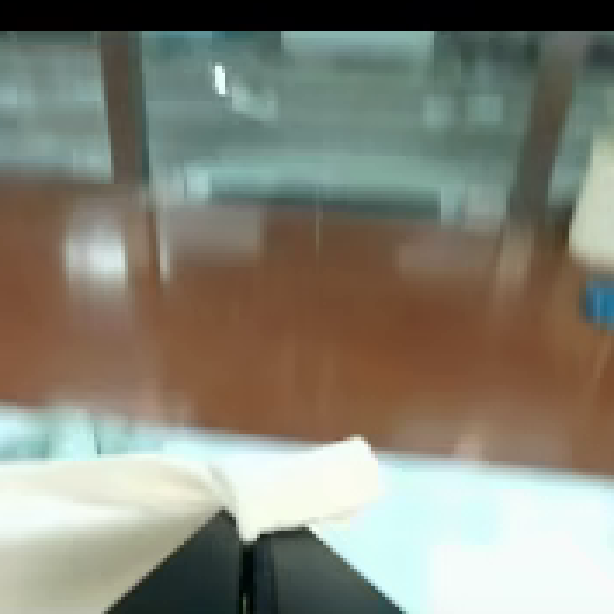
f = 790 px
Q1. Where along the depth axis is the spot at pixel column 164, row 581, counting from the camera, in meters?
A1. ~0.138 m

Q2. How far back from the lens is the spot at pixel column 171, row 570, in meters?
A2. ~0.144 m

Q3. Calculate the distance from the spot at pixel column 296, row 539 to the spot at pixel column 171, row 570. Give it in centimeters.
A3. ~3.1 cm

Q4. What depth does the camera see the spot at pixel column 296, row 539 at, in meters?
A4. ~0.164 m

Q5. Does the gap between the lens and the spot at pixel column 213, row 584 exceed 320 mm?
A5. Nope

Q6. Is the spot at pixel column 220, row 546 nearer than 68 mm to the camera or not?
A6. Nope

